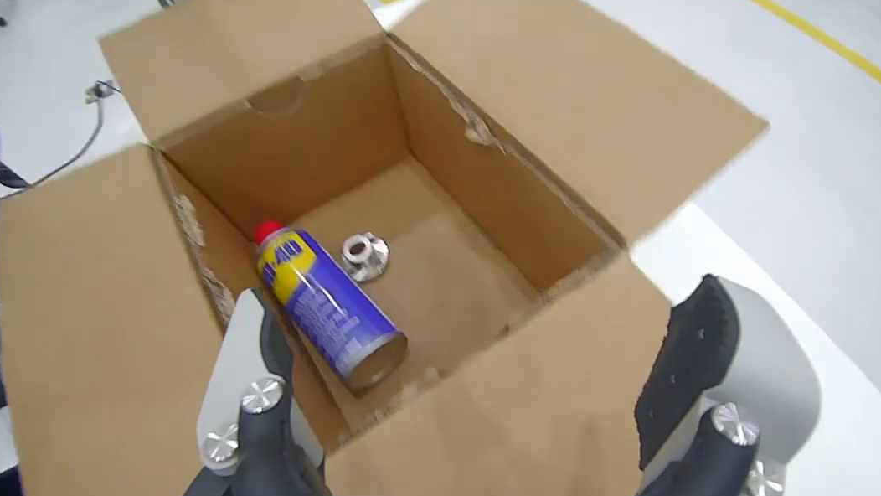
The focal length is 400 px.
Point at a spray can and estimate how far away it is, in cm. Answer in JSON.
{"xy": [328, 312], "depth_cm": 33.9}
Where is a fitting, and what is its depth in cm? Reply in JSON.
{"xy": [364, 258], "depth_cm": 41.3}
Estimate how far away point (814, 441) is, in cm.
32.7
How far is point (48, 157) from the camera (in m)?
1.384
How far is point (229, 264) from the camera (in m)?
0.316
